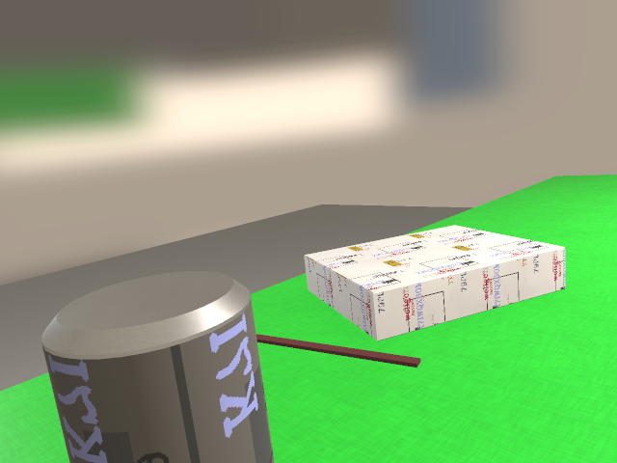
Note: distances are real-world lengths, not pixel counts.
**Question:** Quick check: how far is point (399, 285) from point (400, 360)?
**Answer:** 0.067 m

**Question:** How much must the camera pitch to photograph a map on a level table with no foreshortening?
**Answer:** 79°

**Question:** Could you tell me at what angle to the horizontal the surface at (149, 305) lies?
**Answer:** 0°

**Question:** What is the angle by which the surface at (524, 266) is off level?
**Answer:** 90°

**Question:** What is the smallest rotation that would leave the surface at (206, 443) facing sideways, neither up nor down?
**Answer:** 0°

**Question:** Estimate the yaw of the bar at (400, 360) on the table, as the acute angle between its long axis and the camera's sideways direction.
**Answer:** 31°

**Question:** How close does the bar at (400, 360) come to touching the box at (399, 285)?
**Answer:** 0.023 m

